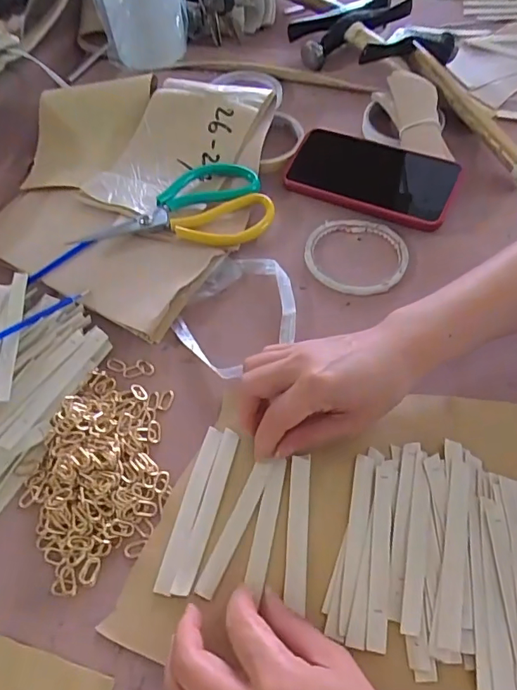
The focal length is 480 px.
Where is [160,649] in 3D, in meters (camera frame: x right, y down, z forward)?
(-0.062, 0.191, 0.304)

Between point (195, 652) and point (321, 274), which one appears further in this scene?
point (321, 274)

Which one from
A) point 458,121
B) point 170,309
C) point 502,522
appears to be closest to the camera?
point 502,522

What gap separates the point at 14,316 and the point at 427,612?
0.380 m

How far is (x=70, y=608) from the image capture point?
0.319m

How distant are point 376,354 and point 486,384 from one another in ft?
0.389

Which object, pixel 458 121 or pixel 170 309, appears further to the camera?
pixel 458 121

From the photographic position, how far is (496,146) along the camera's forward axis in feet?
1.589

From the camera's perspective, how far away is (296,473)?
1.155 feet

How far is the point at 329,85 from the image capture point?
57.7 centimetres

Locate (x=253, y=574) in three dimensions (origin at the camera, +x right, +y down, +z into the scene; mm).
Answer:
(-3, 151, 319)

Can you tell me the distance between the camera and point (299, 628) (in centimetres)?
28.1

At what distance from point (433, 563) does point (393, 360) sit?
134mm

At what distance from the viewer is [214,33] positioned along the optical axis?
2.067ft

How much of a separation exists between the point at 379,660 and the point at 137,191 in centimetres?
44.2

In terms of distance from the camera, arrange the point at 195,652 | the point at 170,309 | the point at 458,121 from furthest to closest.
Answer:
the point at 458,121 → the point at 170,309 → the point at 195,652

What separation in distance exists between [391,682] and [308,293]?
29.0 centimetres

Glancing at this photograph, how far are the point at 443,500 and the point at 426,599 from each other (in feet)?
0.213

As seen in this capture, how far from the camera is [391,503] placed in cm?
33.7

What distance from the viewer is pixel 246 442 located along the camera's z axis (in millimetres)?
367

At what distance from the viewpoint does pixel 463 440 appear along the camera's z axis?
0.360 meters

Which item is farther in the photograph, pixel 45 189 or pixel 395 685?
pixel 45 189

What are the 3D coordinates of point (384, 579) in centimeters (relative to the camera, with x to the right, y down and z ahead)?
(8.3, 15.3, 31.6)
